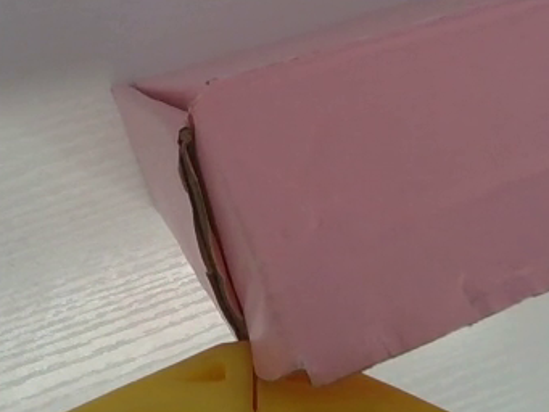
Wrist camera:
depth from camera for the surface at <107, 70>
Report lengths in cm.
16.8 cm
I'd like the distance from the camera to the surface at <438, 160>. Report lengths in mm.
83 mm
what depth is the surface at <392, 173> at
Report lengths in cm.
8.1 cm
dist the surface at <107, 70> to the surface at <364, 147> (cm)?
11.0 cm
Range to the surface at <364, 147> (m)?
0.080 m
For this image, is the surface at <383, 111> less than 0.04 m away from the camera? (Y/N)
N
